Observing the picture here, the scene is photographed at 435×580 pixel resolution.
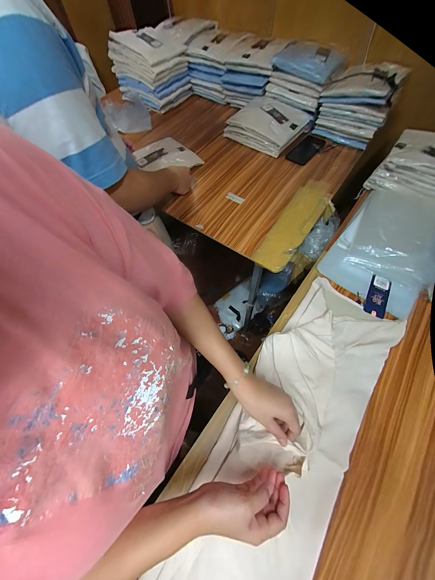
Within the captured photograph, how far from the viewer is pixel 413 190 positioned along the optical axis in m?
0.63

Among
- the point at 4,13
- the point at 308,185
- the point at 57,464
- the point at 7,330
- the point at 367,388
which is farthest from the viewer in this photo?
the point at 308,185

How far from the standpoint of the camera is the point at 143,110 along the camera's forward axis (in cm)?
98.0

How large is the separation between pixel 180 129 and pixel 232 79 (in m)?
0.30

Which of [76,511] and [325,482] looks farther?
[325,482]

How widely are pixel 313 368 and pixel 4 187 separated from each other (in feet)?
1.61

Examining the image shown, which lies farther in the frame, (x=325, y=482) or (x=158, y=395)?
(x=325, y=482)

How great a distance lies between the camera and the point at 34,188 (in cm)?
13.6

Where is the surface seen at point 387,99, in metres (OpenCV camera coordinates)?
(0.559, -0.625, 0.690)

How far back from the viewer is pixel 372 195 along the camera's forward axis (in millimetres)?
669

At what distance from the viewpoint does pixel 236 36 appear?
0.96m

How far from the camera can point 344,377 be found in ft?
1.41

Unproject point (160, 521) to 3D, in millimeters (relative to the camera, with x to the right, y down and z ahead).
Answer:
(-71, 291, 263)

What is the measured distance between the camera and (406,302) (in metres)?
0.50

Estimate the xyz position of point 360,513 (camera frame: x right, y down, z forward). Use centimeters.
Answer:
(23.4, 36.7, 34.5)

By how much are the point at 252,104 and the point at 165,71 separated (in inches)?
15.02

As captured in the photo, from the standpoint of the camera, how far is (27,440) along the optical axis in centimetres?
14.3

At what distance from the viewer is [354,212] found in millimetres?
664

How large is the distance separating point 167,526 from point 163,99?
1363 millimetres

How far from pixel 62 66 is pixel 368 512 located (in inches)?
32.72

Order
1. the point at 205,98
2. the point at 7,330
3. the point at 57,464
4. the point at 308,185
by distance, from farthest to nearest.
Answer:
1. the point at 205,98
2. the point at 308,185
3. the point at 57,464
4. the point at 7,330

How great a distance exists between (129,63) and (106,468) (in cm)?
135.6

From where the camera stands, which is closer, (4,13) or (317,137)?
(4,13)
